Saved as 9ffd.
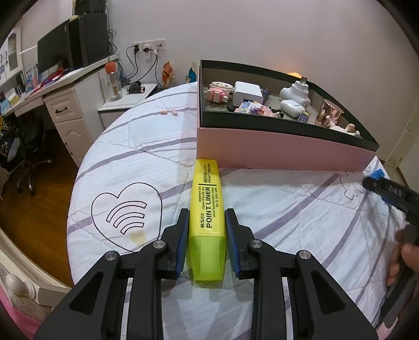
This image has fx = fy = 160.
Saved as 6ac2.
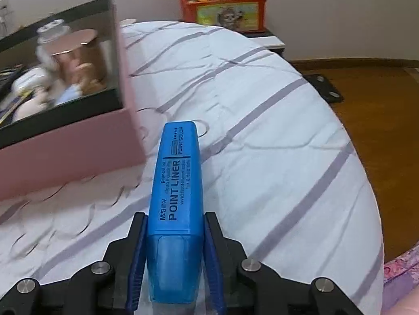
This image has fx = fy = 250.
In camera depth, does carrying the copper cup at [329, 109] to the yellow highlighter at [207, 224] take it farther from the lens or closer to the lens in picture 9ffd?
closer
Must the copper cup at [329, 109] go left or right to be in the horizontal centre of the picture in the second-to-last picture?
left
